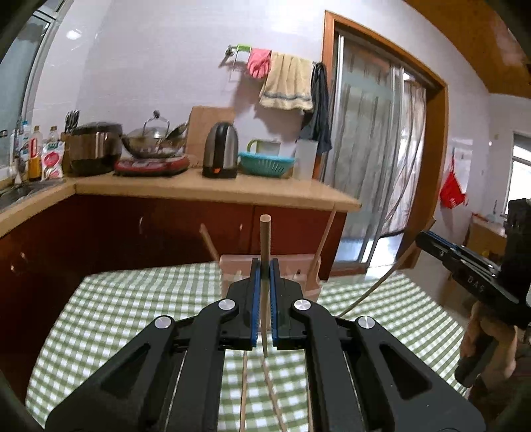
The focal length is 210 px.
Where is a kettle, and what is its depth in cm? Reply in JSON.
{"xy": [220, 159], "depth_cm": 75.6}
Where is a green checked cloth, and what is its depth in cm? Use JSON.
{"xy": [111, 306], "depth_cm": 31.7}
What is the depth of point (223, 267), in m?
0.33
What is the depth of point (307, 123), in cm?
109.6
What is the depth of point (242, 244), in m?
0.72
